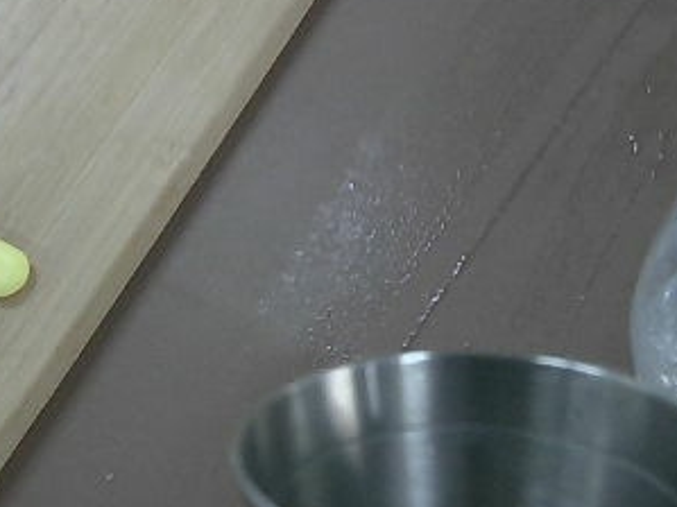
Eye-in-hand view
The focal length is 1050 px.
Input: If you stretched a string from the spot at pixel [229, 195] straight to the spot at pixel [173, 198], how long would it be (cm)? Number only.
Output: 2.4
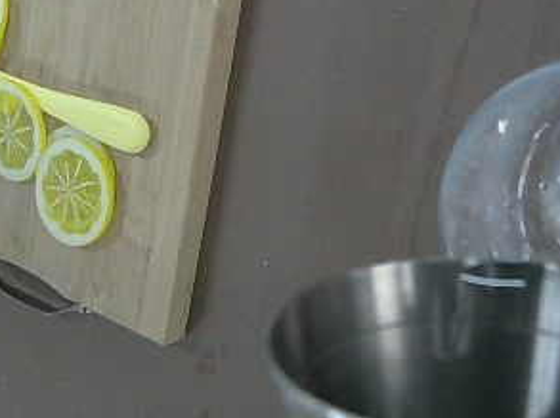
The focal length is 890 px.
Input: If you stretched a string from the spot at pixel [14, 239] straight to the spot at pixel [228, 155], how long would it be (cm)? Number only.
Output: 15.6
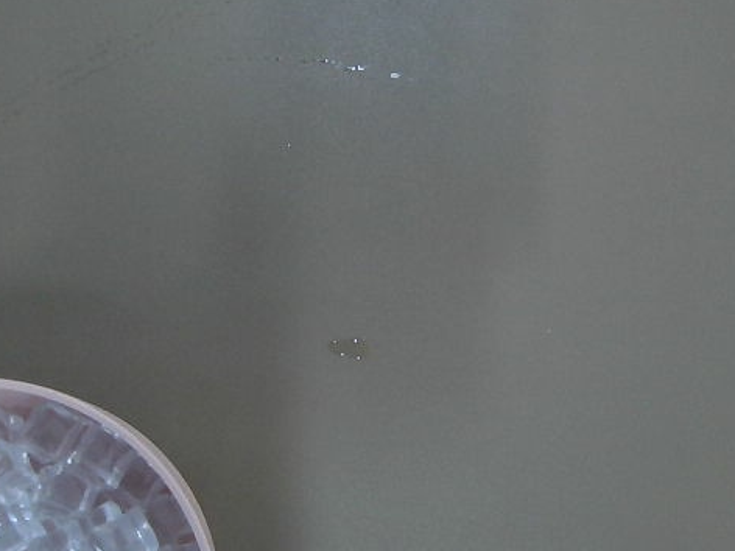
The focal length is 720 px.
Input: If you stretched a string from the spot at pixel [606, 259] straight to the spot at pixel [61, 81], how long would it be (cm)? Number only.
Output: 31.4
